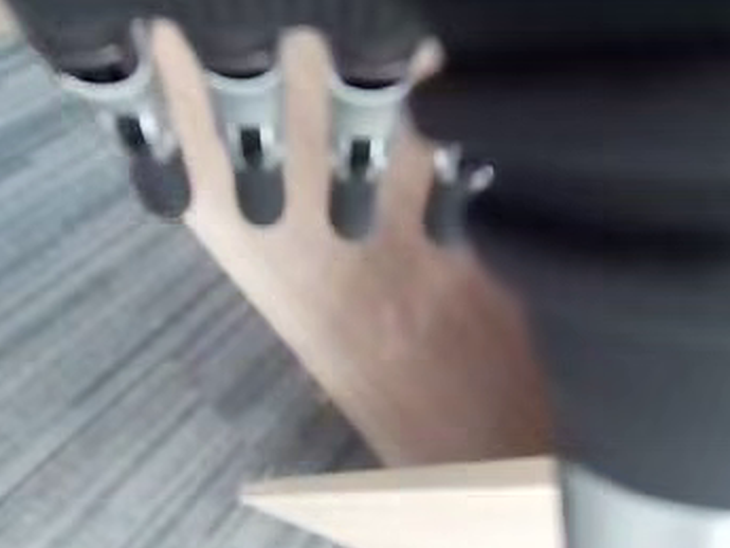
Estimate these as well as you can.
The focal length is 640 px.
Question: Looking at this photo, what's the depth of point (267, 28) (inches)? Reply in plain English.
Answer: Point (267, 28) has a depth from the camera of 2.7 in.

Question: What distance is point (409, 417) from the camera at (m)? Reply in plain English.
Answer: Point (409, 417) sits 0.708 m from the camera.

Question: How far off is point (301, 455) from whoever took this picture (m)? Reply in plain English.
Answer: Looking through the camera, point (301, 455) is about 0.671 m away.

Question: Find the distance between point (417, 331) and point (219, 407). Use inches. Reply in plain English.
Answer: The real-world distance between point (417, 331) and point (219, 407) is approximately 9.7 in.

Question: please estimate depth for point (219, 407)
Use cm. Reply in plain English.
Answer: Relative to the camera, point (219, 407) sits at a depth of 63.2 cm.

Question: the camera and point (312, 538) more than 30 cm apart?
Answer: Yes

